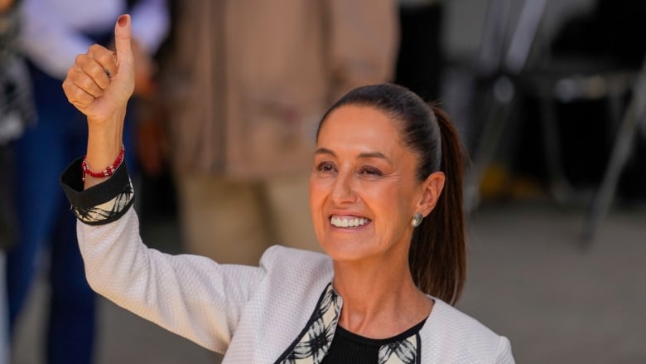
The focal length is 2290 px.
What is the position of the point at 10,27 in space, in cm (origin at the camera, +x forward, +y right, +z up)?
(580, -79, 39)

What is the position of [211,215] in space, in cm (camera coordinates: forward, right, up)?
(677, -33, -10)

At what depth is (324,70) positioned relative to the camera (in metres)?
6.36

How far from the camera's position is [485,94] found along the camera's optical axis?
12.8m

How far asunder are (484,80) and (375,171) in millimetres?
7429

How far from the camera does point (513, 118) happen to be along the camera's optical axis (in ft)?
43.7

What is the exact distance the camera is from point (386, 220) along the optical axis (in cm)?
401

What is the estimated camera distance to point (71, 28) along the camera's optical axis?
6484 millimetres

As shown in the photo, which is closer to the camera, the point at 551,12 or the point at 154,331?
the point at 154,331

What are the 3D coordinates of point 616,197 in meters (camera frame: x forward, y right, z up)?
(12.68, 1.63, -0.09)

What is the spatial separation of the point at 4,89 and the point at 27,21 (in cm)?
53

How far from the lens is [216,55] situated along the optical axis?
6.31 meters

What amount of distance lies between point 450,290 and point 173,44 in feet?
7.29

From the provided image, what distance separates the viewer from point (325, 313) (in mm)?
4152

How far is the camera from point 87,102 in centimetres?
357

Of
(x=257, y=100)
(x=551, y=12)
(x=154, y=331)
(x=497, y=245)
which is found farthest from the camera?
(x=551, y=12)

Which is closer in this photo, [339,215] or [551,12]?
[339,215]

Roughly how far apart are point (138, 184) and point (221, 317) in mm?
6810

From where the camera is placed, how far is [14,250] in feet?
20.9

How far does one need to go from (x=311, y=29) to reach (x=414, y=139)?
2.21m

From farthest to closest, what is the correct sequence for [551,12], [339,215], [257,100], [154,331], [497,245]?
1. [551,12]
2. [497,245]
3. [154,331]
4. [257,100]
5. [339,215]

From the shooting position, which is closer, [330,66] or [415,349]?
[415,349]

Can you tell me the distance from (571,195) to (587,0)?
1352 millimetres
